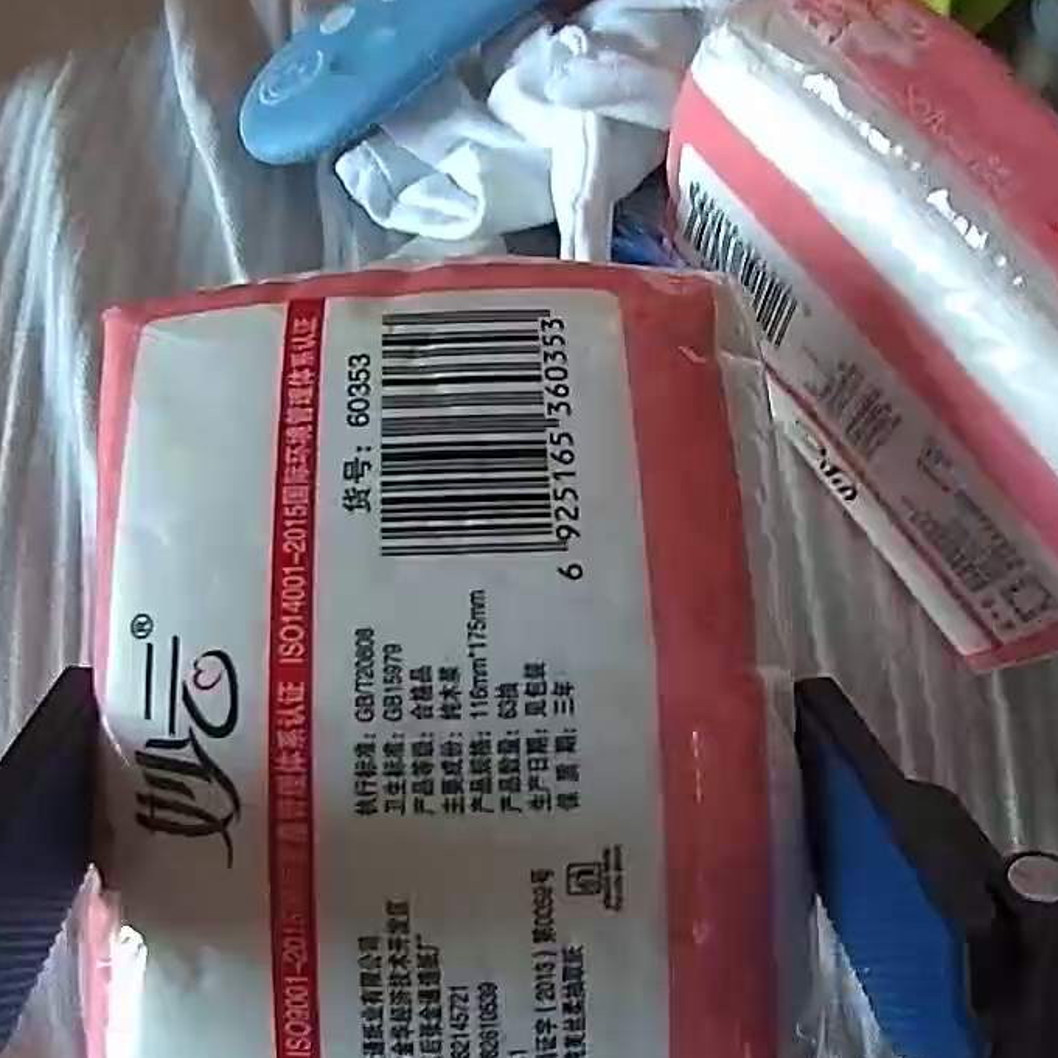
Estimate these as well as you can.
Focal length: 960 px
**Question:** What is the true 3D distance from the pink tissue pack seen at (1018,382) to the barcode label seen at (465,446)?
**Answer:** 0.077 m

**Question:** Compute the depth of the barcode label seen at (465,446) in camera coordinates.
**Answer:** 0.107 m

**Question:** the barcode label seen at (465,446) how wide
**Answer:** 0.021 m

